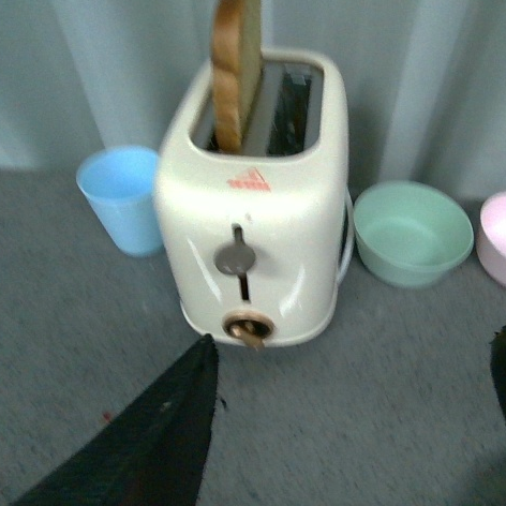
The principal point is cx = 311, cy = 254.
The toaster's position minus the fingertip position, in camera axes x right, y down, z forward, units of centimetres: what is it?
(-4.3, -4.2, 15.6)
With axes x right, y down, z forward, give the vector in centimetres that goes from the camera to the blue cup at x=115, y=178.
(-19.4, -7.6, 42.1)
